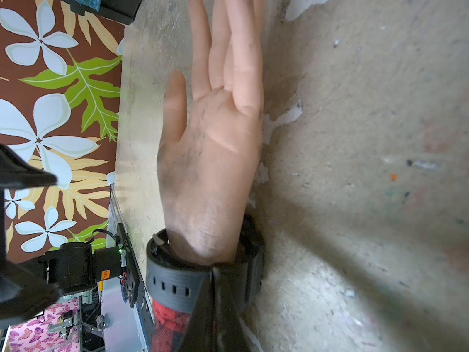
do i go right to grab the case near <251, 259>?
Yes
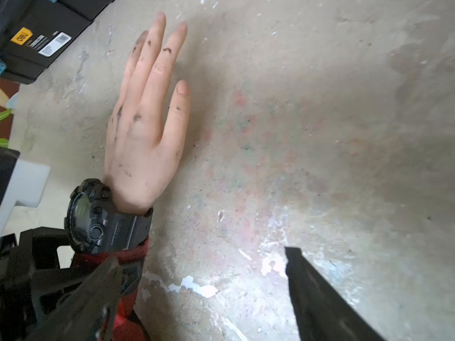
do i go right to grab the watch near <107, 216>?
No
